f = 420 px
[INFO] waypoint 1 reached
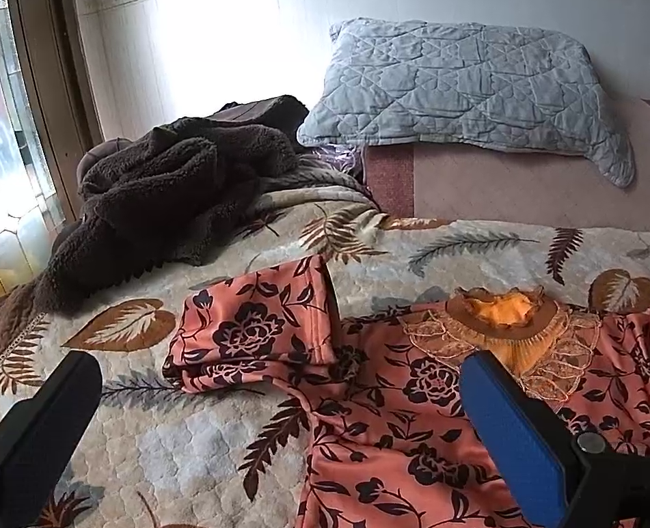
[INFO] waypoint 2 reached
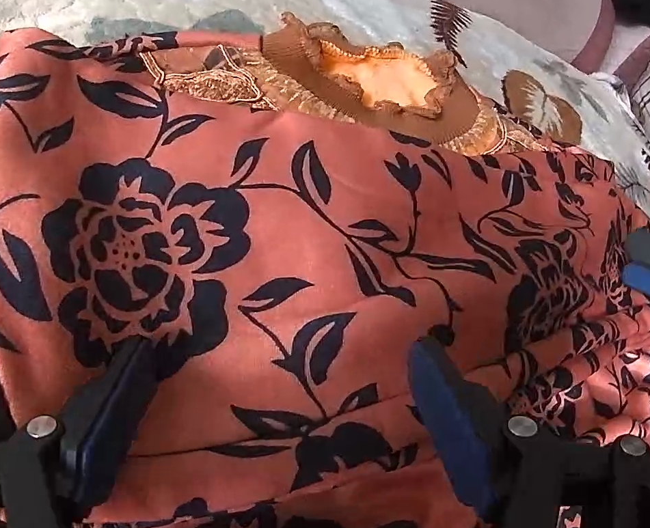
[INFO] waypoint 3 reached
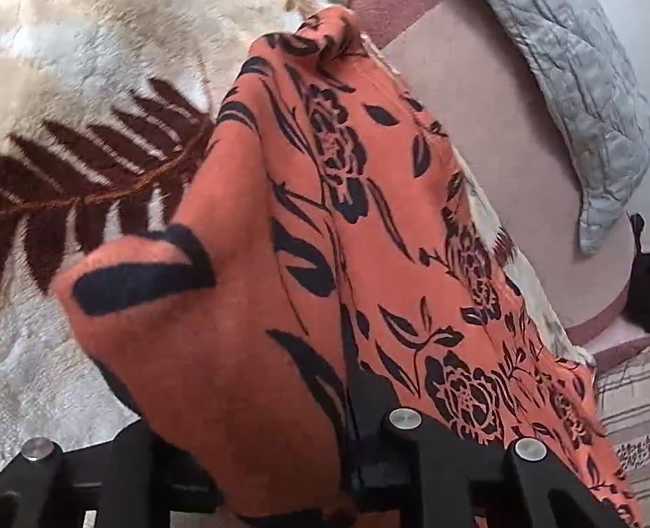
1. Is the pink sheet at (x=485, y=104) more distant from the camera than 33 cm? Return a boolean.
true
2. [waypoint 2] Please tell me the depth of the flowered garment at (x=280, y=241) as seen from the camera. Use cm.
The range from the camera to the flowered garment at (x=280, y=241) is 14 cm.
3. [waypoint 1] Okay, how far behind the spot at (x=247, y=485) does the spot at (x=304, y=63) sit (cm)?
Seen from the camera, the spot at (x=304, y=63) lies further off than the spot at (x=247, y=485) by about 64 cm.
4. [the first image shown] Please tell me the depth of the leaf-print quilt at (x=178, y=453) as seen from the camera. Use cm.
The image puts the leaf-print quilt at (x=178, y=453) at a depth of 38 cm.
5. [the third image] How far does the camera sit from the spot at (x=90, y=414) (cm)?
The spot at (x=90, y=414) appears at a camera distance of 10 cm.
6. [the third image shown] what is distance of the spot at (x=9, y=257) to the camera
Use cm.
The spot at (x=9, y=257) lies at roughly 9 cm from the camera.
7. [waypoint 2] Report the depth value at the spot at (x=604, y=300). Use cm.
In camera coordinates, the spot at (x=604, y=300) has a depth of 22 cm.
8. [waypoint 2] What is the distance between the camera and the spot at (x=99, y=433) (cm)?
The camera sees the spot at (x=99, y=433) at a depth of 7 cm.
